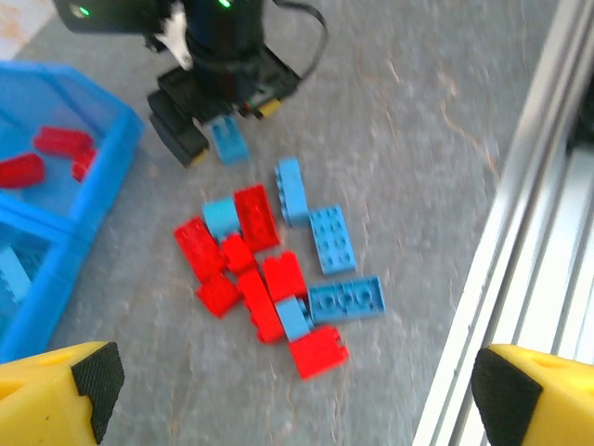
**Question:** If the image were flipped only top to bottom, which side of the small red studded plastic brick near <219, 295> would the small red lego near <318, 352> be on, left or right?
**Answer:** right

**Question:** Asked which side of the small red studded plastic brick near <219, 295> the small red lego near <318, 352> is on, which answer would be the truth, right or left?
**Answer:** right

